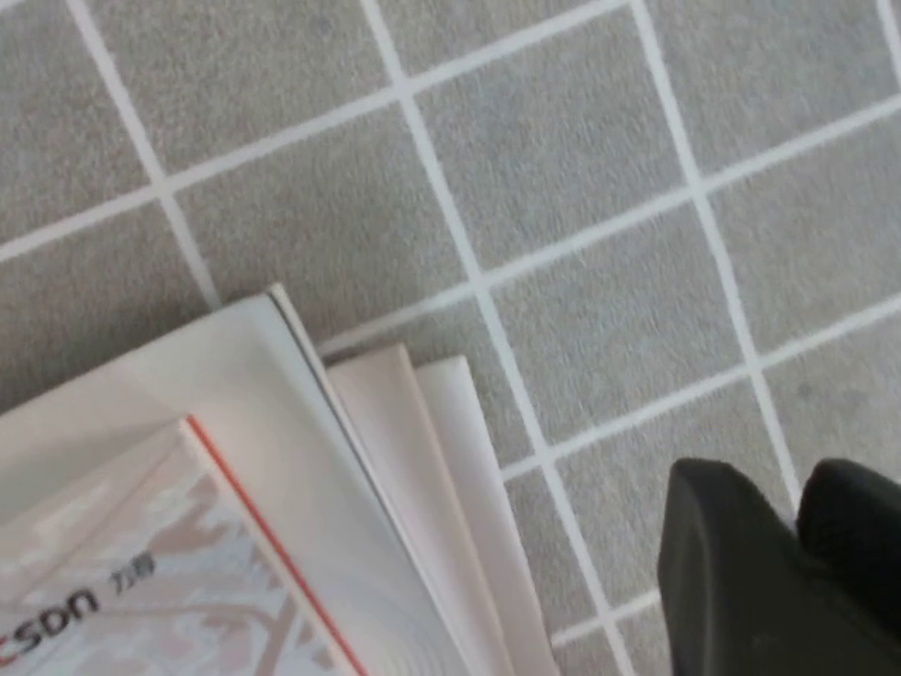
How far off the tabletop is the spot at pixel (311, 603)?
3.4 cm
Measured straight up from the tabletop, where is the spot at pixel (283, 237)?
0.0 cm
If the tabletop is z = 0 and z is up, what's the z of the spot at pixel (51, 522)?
3.6 cm
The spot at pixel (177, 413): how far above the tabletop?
2.9 cm
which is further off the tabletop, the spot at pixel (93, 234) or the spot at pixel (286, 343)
the spot at pixel (286, 343)
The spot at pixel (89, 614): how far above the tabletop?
3.7 cm
